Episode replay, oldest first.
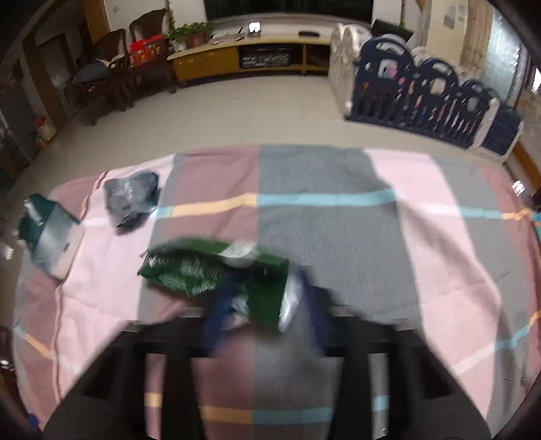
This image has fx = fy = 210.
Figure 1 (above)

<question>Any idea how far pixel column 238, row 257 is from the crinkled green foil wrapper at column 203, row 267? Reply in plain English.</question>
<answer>Estimated: 3.3 cm.</answer>
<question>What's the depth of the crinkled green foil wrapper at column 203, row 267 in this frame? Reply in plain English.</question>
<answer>Its depth is about 12.9 cm.</answer>
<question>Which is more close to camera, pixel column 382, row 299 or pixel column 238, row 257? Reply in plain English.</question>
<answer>Pixel column 238, row 257 is closest.</answer>
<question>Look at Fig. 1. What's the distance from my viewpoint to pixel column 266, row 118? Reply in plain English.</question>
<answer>120.1 cm or so.</answer>
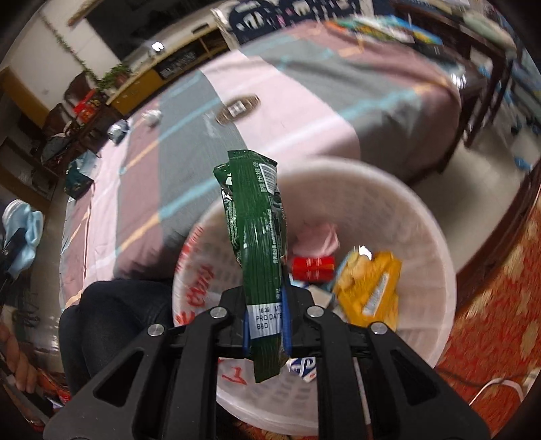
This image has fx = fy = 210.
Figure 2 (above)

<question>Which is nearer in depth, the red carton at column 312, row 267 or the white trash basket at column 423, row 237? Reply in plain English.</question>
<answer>Should be the white trash basket.</answer>
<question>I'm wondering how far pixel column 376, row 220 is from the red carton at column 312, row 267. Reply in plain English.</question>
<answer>Just about 10.4 cm.</answer>
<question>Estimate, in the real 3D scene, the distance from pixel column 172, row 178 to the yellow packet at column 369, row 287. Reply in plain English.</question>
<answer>approx 30.9 cm</answer>
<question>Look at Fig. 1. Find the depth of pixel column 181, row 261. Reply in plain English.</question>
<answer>Looks like 13.6 cm.</answer>
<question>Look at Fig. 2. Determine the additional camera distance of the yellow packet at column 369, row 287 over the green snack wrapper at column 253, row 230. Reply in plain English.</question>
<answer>Roughly 9.7 cm farther from the camera.</answer>
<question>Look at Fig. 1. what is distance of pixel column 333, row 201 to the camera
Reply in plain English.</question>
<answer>21.2 cm from the camera.</answer>
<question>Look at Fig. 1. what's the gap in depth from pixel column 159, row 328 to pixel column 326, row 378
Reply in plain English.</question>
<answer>That's about 5.5 cm.</answer>
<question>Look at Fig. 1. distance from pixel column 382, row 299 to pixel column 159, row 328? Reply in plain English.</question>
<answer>About 17.0 cm, straight-line.</answer>
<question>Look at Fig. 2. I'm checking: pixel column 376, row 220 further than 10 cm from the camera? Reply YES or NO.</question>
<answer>YES</answer>
